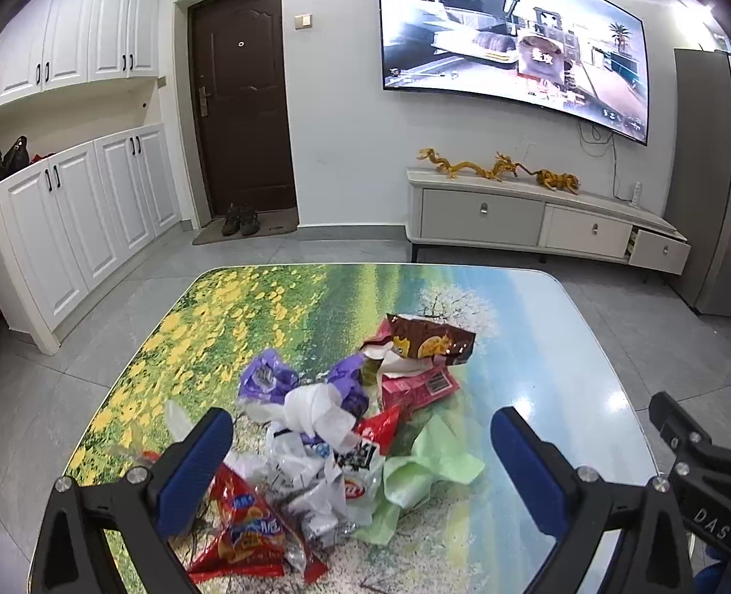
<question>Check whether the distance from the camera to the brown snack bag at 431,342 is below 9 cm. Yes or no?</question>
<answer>no</answer>
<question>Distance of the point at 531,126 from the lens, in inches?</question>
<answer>48.6 in</answer>
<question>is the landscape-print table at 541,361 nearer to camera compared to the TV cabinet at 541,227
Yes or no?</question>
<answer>yes</answer>
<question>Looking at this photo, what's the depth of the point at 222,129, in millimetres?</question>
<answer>1927 mm</answer>
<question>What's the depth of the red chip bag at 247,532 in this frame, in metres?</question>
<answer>0.124 m</answer>
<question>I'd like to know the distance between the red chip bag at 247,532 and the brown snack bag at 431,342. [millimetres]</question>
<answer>176 mm</answer>
